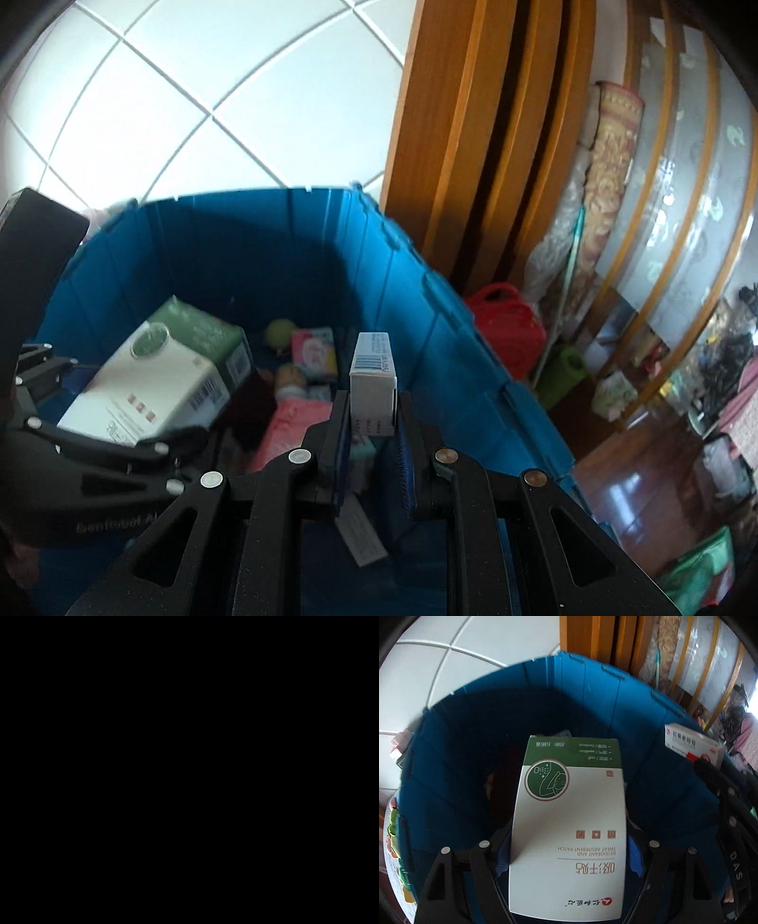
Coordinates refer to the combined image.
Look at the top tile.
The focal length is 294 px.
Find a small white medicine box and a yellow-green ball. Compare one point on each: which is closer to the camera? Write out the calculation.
Small white medicine box: pixel (372, 379), depth ≈ 10.4 cm
Yellow-green ball: pixel (280, 332), depth ≈ 50.5 cm
Compare the depths: 10.4 < 50.5
Closer to the camera: small white medicine box
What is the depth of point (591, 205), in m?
0.68
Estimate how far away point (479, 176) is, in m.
0.57
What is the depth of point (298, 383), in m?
0.39
